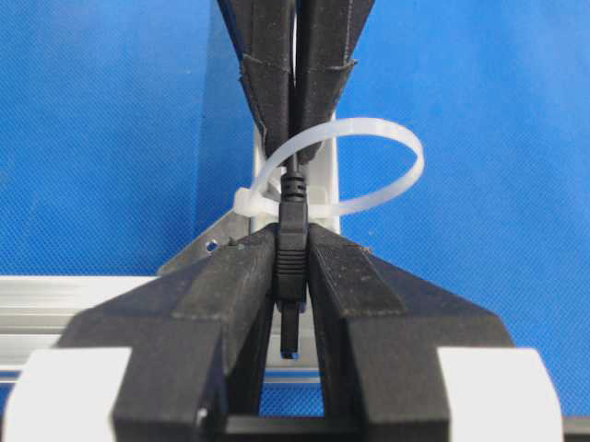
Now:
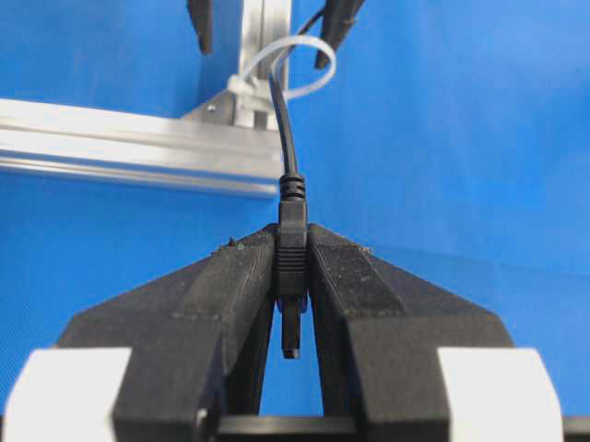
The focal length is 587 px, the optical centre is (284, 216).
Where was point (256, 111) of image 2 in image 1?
hidden
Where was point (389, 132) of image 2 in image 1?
[518, 234]
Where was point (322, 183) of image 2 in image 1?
hidden
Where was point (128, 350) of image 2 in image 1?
on the gripper
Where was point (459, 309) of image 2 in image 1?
on the gripper
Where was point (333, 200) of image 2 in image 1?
hidden
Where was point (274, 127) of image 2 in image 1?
hidden
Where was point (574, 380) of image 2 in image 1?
out of view
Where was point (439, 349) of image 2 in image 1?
on the gripper
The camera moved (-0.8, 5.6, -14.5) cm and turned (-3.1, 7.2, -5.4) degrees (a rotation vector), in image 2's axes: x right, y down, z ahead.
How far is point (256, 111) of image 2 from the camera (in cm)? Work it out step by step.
Same point in image 1: hidden, so can't triangulate
Depth by eye ≈ 32.9 cm
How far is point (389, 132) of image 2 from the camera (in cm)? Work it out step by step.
Same point in image 1: (518, 234)
Lens distortion: small
With the camera's turn undone = (518, 234) rotated by (3.1, -7.2, 5.4) degrees = (435, 220)
Parallax in y = 220 - 132 = 88 px
Pixels from centre = 220 - 216 = 4 px
Depth = (focal length · move down - pixels from centre · move ahead) / parallax = (587 · 5.6 - 4 · (-14.5)) / 88 = (3287.2 - (-58)) / 88 = 3345.2 / 88 = 38.0 cm
